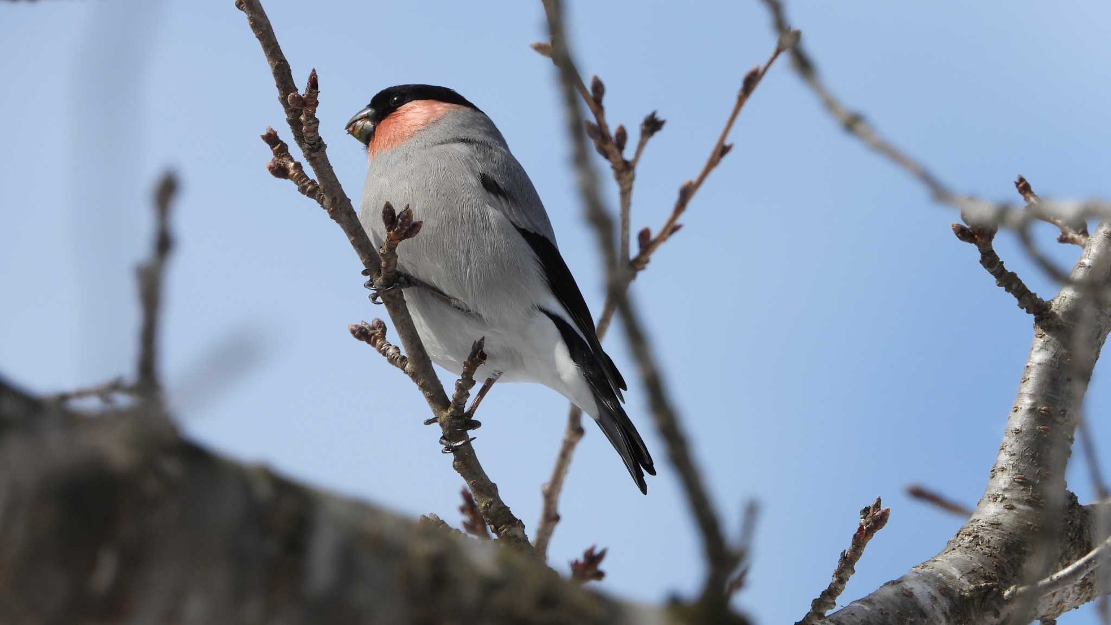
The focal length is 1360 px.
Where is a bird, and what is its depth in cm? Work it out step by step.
Location: (487, 255)
Endpoints: (380, 91), (643, 492)
Size in the image = √((643 - 380)² + (492 - 91)²) = 480 px
True size ≈ 13.8 cm
Distance from the camera = focal length · true size / size in the image = 1360 · 13.8 / 480 = 39.1 cm
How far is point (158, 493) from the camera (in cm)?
18.6
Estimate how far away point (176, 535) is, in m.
0.186
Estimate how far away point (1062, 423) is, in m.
0.340
